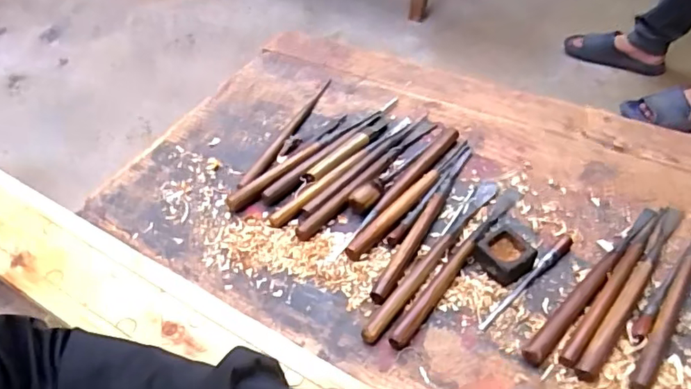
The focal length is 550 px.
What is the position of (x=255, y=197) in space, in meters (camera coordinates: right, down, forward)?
(-0.109, 0.003, 0.666)

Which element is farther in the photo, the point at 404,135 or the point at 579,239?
the point at 404,135

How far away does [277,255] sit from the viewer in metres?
0.608

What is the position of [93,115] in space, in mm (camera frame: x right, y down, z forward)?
(-725, -226, 1578)

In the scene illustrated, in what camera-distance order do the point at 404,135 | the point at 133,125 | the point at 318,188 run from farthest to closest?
1. the point at 133,125
2. the point at 404,135
3. the point at 318,188

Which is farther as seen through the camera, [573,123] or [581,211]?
[573,123]

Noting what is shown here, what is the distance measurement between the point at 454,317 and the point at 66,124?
4.634 feet

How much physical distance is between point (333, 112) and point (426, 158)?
16.5cm

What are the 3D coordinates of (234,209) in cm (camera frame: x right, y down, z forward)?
(-13.3, 1.8, 65.9)

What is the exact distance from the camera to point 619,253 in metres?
0.582

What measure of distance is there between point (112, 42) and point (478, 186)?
5.145 ft

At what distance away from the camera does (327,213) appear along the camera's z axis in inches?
24.97

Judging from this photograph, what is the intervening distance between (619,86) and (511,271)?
1.315 m

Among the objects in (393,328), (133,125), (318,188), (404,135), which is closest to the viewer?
(393,328)

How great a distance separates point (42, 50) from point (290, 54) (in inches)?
54.83

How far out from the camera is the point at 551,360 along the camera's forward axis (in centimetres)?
50.2

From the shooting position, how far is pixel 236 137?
0.755 metres

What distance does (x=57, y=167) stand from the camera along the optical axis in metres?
1.436

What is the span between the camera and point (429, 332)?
1.759 feet

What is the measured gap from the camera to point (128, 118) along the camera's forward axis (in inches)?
60.77

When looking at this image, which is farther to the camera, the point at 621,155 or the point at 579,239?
the point at 621,155

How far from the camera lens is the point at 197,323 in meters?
0.510

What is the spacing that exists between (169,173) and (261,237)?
178mm
